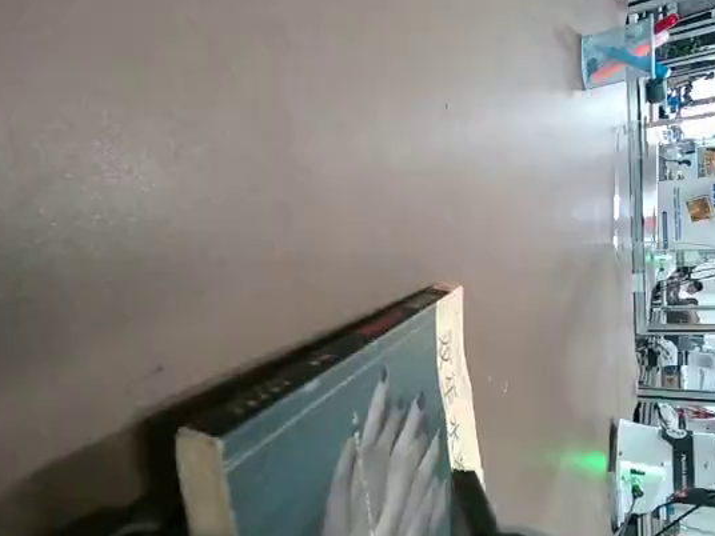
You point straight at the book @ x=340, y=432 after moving 0.1cm to the left and 1.4cm up.
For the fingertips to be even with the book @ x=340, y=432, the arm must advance 0.9cm.
